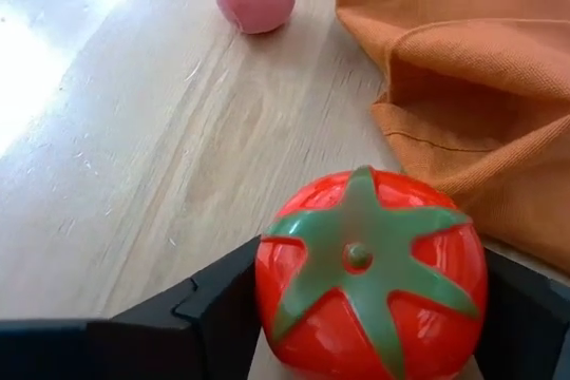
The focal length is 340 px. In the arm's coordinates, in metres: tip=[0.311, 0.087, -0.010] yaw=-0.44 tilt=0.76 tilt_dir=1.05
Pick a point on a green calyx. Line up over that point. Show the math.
Green calyx: pixel (357, 253)
Spot straight below the gripper: (365, 252)
Offset right in the picture ≈ -0.008 m
Offset up in the picture ≈ -0.009 m
Picture right, in the arm's axes = (cos(yaw), sin(yaw)) = (cos(-0.44), sin(-0.44)) = (0.905, -0.426)
Picture up, in the arm's axes = (-sin(yaw), cos(yaw)) = (0.426, 0.905)
Move = offset right × picture right + offset up × picture up = -0.008 × (0.905, -0.426) + (-0.009) × (0.426, 0.905) = (-0.011, -0.005) m
New position = tip + move = (0.311, 0.087) + (-0.011, -0.005) = (0.300, 0.082) m
Distance to move = √((-0.011)² + (-0.005)²) = 0.012 m
Lined up before moving (within 0.02 m)? 0.012 < 0.02, so yes
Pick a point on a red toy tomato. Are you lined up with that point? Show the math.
Red toy tomato: pixel (369, 277)
Spot straight below the gripper: (365, 252)
Offset right in the picture ≈ -0.005 m
Offset up in the picture ≈ -0.015 m
Picture right, in the arm's axes = (cos(yaw), sin(yaw)) = (cos(-0.44), sin(-0.44)) = (0.905, -0.426)
Picture up, in the arm's axes = (-sin(yaw), cos(yaw)) = (0.426, 0.905)
Move = offset right × picture right + offset up × picture up = -0.005 × (0.905, -0.426) + (-0.015) × (0.426, 0.905) = (-0.011, -0.011) m
New position = tip + move = (0.311, 0.087) + (-0.011, -0.011) = (0.300, 0.076) m
Distance to move = √((-0.011)² + (-0.011)²) = 0.016 m
Lined up (within 0.02 m)? 0.016 < 0.02, so yes
